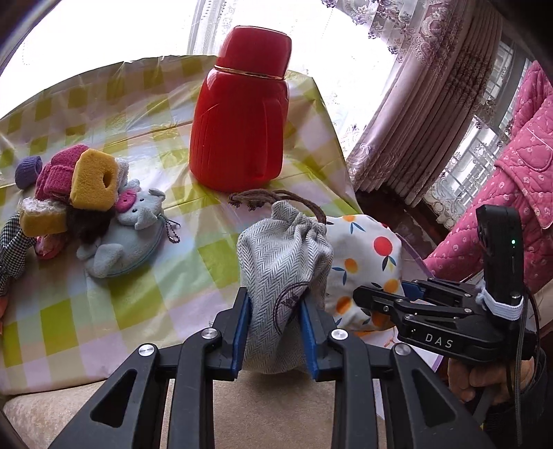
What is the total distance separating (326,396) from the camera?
160mm

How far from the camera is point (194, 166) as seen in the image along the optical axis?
0.278 metres

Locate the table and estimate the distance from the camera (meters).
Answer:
(104, 304), 0.158 meters

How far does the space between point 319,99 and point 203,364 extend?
1.376ft

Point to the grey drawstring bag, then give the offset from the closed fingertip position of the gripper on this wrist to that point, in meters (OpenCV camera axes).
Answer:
(283, 255), offset (0.006, -0.025, -0.021)

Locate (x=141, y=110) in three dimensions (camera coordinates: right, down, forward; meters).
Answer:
(-0.315, -0.306, 0.371)

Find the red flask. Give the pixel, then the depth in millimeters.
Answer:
(242, 117), 213 millimeters

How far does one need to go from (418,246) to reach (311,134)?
1.569m

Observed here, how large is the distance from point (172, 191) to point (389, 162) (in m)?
1.337

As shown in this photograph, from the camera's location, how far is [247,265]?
0.375 feet

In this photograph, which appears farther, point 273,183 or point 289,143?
point 289,143

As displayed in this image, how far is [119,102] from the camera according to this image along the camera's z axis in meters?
0.345

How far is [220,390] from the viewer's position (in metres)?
0.146

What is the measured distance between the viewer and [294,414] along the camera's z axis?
5.68 inches

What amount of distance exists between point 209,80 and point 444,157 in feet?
5.305

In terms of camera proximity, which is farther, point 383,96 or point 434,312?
point 383,96

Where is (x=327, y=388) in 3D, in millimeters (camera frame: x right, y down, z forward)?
(54, 148, 166)

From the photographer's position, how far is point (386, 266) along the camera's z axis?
6.45 inches

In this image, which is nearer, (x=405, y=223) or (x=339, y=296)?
(x=339, y=296)

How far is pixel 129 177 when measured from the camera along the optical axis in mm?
270
